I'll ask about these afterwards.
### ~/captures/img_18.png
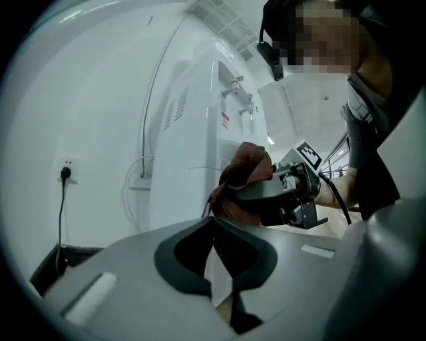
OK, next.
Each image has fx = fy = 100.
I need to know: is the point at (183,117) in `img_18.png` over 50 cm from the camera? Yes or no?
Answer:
no
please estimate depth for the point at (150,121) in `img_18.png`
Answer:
35.5 cm
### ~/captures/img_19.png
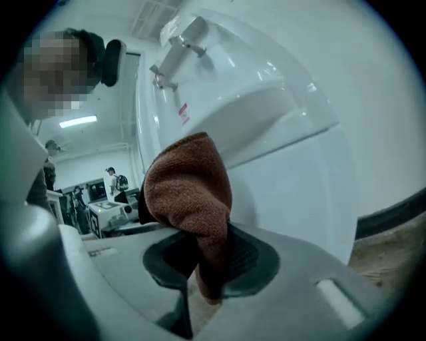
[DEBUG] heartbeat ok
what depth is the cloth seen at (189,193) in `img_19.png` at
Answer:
7.9 cm
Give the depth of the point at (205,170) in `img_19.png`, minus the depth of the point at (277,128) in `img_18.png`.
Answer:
-397.2 cm
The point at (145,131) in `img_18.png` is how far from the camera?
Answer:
34.9 cm
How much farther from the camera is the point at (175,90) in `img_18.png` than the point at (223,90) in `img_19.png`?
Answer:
22.4 cm
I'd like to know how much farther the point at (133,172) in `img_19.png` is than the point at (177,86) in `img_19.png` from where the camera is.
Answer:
314.8 cm
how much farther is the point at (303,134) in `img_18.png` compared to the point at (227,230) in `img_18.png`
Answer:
395.5 cm
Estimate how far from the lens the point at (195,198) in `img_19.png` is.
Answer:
7.8 cm
